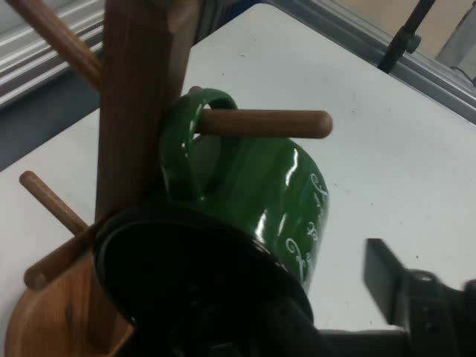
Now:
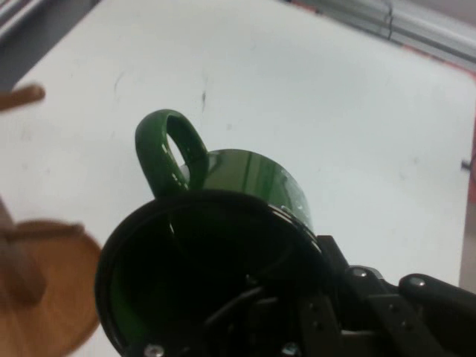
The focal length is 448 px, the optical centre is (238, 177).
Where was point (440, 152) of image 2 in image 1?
out of view
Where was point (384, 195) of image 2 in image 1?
out of view
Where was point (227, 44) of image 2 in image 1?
[327, 105]
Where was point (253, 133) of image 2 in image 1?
[349, 201]
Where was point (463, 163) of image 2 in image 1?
out of view
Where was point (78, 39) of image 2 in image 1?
hidden
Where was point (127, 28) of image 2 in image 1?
[230, 69]
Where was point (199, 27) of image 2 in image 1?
[301, 83]
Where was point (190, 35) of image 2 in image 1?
[291, 88]
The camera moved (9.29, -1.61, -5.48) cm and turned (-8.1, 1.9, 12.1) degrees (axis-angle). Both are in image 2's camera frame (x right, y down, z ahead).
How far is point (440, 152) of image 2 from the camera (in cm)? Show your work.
In image 1: out of view, so can't triangulate
Estimated depth ≈ 65.4 cm
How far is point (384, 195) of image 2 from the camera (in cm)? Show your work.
In image 1: out of view, so can't triangulate
Estimated depth ≈ 59.4 cm
